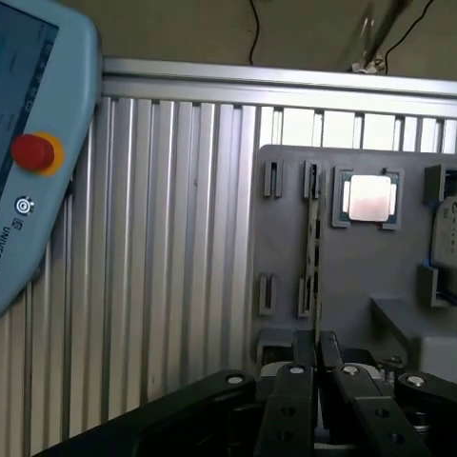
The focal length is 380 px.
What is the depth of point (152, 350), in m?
0.38
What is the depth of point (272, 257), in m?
0.36
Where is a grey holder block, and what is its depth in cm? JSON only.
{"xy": [434, 349], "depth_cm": 23.1}
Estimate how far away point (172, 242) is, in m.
0.37
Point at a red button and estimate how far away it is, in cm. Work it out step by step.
Location: (32, 152)
Opposite edges: (32, 134), (32, 170)
Apparent size = 170 - 134 = 36 px
Real size ≈ 2.9 cm
Depth = focal length × real size / apparent size = 380 × 2.9 / 36 = 30.6 cm
